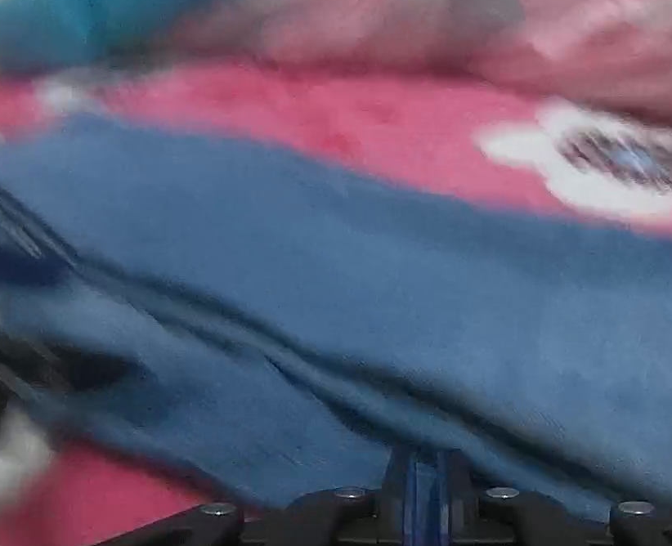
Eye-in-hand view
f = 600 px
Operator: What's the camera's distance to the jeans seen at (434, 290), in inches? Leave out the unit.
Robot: 9.5
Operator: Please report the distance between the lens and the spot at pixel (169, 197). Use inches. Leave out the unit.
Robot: 12.1
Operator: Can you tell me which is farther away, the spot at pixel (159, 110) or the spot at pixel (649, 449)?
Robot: spot at pixel (159, 110)
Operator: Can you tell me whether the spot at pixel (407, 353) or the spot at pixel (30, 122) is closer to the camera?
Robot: spot at pixel (407, 353)
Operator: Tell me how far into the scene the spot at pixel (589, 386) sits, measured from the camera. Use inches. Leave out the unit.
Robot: 7.2
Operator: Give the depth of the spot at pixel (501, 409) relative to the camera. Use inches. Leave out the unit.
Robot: 6.3
